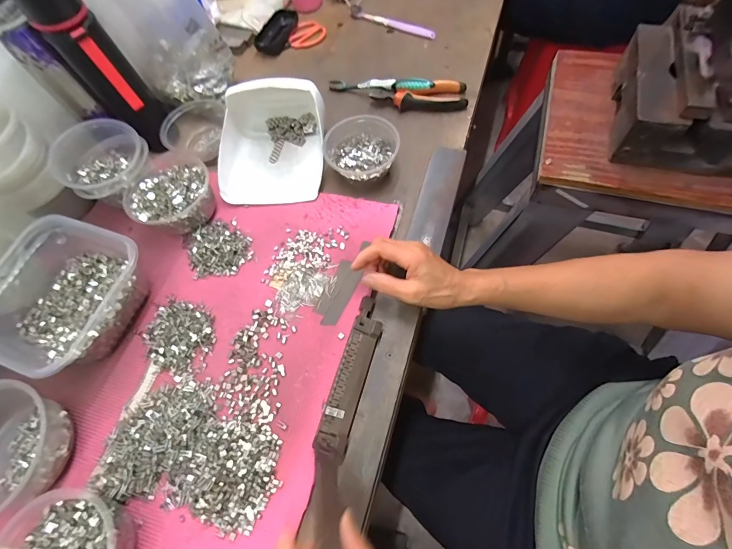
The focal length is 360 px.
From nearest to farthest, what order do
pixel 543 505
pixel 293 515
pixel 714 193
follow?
pixel 293 515 → pixel 543 505 → pixel 714 193

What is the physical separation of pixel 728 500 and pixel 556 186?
17.68 inches

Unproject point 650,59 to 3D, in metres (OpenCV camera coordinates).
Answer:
(0.406, -0.307, 0.511)

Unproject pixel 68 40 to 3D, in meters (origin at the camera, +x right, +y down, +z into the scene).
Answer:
(-0.363, -0.285, 0.436)

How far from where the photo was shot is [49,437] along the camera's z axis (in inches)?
14.86

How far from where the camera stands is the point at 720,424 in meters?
0.236

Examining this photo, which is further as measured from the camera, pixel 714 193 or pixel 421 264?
pixel 714 193

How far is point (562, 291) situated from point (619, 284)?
54 mm

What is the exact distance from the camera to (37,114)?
0.550 metres

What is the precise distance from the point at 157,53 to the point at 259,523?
2.258 feet

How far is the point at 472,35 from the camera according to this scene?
64.9cm

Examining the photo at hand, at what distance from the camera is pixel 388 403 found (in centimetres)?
40.2

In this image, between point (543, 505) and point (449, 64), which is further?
point (449, 64)

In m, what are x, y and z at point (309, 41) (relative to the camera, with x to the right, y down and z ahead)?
(-0.109, -0.447, 0.687)

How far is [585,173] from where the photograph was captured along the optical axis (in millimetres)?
540

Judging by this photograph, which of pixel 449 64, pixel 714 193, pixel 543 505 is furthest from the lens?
pixel 449 64

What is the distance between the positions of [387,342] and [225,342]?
198mm

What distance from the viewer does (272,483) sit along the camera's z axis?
14.42 inches

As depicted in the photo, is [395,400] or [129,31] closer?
[395,400]

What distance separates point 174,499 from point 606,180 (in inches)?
27.03

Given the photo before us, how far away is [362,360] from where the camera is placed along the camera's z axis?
407 mm

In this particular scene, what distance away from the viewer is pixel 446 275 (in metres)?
0.396

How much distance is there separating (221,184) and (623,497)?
571 millimetres
